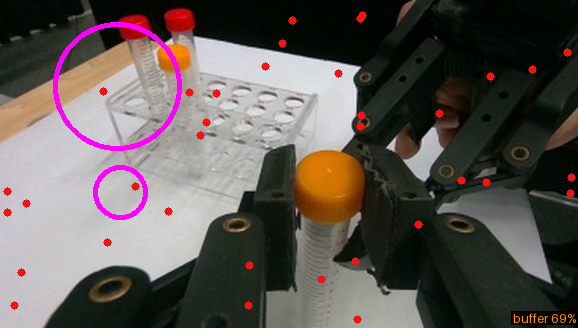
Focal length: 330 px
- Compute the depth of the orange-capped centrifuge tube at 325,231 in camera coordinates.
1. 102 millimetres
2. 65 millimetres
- 1
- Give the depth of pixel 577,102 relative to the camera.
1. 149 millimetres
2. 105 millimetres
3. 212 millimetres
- 2
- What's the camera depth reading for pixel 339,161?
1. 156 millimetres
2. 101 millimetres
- 2
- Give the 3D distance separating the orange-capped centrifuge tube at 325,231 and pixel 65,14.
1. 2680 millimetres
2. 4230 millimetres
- 1
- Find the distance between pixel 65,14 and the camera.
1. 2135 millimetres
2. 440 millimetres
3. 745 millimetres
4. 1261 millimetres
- 1
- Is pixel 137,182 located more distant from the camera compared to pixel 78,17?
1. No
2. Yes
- 1
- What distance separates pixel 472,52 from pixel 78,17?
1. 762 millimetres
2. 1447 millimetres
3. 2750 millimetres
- 3
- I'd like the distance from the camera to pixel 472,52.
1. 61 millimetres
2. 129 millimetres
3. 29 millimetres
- 2
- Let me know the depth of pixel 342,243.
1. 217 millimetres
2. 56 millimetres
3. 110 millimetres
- 3
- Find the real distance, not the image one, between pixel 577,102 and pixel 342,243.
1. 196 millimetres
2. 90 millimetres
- 2
